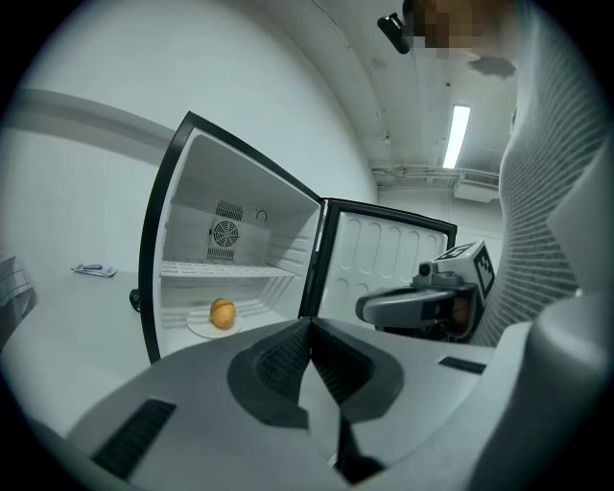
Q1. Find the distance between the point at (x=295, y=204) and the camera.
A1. 17.5 inches

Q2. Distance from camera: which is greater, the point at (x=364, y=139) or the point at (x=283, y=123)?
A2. the point at (x=364, y=139)

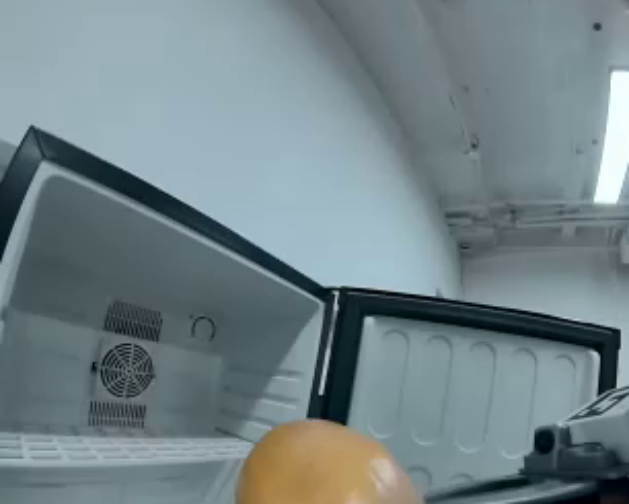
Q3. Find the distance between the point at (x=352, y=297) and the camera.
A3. 17.2 inches

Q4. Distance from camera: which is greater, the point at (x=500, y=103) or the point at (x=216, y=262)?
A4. the point at (x=500, y=103)

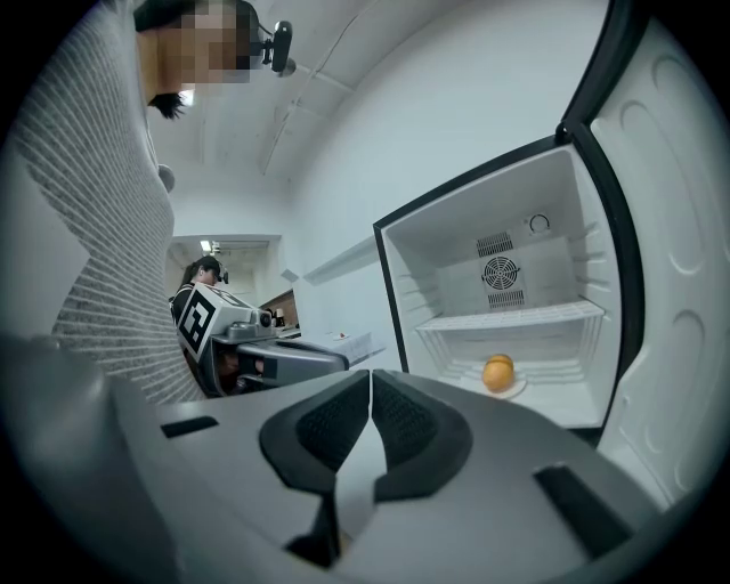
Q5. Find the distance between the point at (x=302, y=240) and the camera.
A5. 79.9 inches

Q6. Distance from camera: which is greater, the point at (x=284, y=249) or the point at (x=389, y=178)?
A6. the point at (x=284, y=249)

